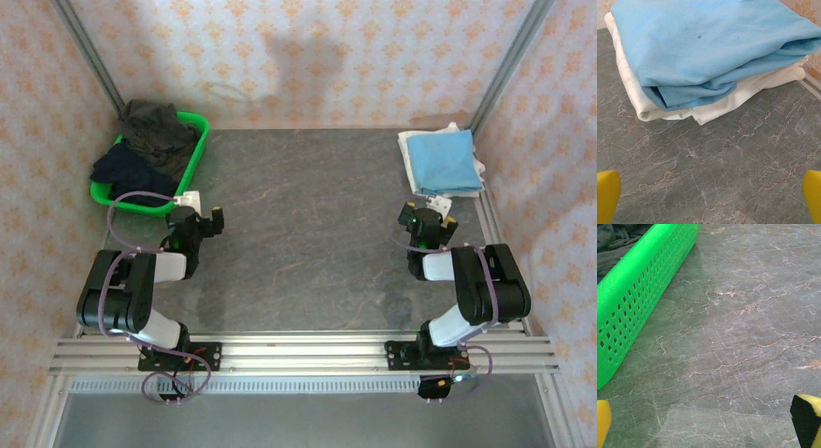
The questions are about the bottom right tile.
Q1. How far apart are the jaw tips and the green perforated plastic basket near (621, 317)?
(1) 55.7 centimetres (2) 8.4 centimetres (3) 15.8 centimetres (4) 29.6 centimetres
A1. (2)

